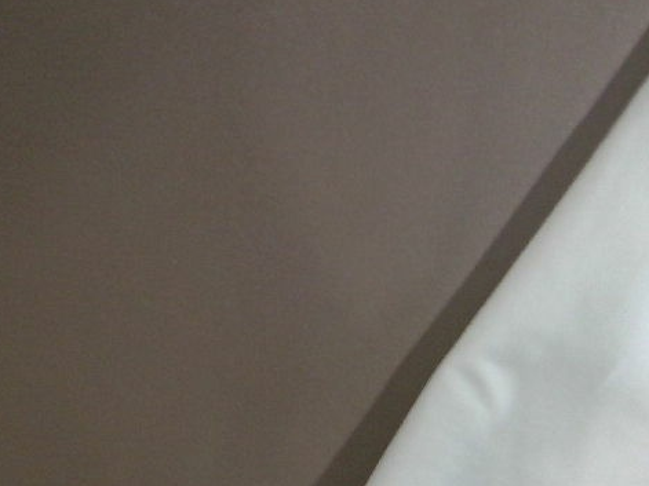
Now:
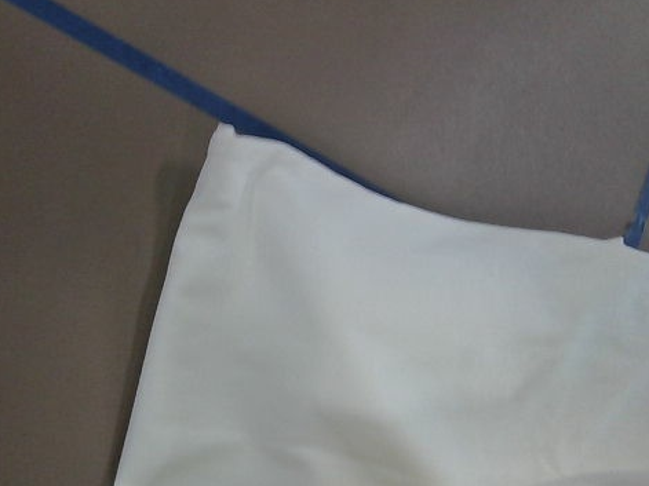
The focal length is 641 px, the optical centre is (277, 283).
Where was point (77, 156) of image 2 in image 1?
out of view
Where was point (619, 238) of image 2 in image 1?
out of view
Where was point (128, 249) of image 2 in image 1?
out of view
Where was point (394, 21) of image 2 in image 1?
out of view
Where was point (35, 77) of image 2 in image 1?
out of view
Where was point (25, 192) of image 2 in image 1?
out of view
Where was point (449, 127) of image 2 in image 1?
out of view
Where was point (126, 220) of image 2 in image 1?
out of view
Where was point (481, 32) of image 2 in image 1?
out of view
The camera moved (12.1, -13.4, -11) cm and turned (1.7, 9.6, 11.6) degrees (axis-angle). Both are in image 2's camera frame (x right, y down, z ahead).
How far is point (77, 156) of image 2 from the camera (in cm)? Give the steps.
Same point in image 1: out of view, so can't triangulate
Depth by eye ≈ 28.2 cm
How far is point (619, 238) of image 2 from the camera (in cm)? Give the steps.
Same point in image 1: out of view, so can't triangulate
Depth by eye ≈ 34.0 cm
